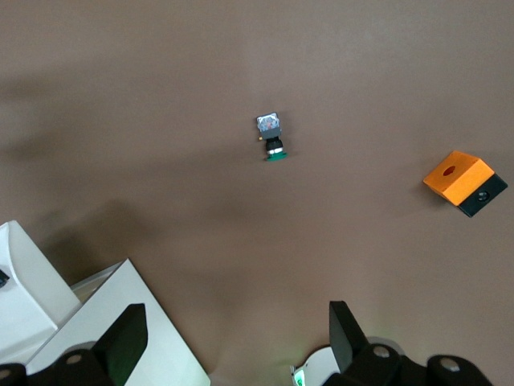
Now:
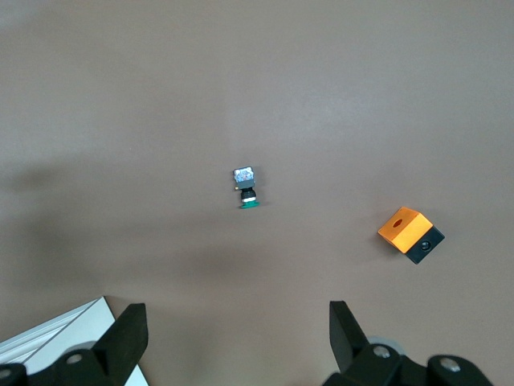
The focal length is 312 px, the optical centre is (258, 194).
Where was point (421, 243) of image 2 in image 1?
[477, 193]
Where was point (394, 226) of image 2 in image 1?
[445, 174]
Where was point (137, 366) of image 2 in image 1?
[170, 322]
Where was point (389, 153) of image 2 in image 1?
[443, 86]
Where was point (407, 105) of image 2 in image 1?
[471, 21]
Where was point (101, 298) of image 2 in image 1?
[126, 260]
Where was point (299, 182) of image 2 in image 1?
[332, 128]
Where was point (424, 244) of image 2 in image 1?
[481, 195]
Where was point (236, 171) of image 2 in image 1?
[259, 119]
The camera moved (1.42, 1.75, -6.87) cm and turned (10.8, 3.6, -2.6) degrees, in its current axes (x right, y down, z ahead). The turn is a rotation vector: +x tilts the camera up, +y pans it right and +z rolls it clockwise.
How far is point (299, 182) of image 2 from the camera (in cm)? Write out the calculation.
Same point in image 1: (332, 128)
Lens distortion: small
With the camera's turn undone = (332, 128) rotated by (-10.8, -3.6, 2.6) degrees = (312, 191)
Shift in x = 312 - 299 = 13 px
Pixels from centre = 312 - 258 = 54 px
Depth = (focal length * move right - pixels from centre * move ahead) / shift = (312 * 1.42 - 54 * (-6.87)) / 13 = (443.04 - (-370.98)) / 13 = 814.02 / 13 = 62.6 cm
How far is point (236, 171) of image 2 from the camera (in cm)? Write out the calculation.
Same point in image 1: (259, 119)
Lens distortion: small
With the camera's turn undone = (259, 119) rotated by (-10.8, -3.6, 2.6) degrees = (242, 179)
Shift in y = 179 - 171 = 8 px, too small to triangulate
Depth ~ 59.5 cm
